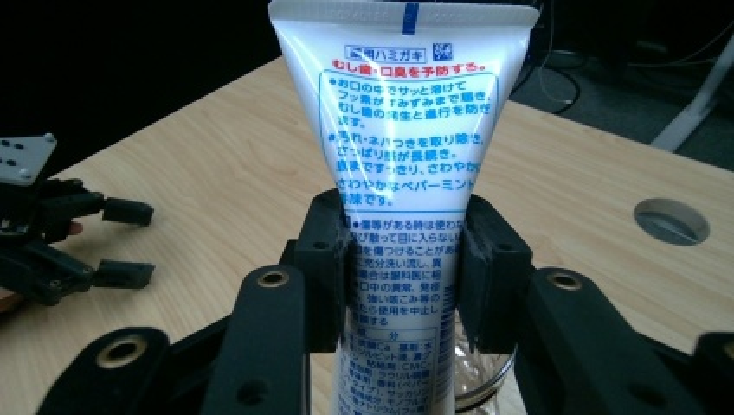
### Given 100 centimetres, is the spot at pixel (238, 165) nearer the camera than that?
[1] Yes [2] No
[1]

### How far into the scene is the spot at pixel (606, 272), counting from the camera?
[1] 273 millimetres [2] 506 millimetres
[1]

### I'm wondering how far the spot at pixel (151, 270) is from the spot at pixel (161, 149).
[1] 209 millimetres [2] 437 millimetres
[1]

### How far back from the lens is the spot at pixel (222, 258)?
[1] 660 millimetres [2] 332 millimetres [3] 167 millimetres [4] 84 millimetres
[2]

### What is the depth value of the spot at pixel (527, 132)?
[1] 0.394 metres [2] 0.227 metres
[1]

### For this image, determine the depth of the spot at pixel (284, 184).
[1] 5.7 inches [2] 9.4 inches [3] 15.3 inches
[3]

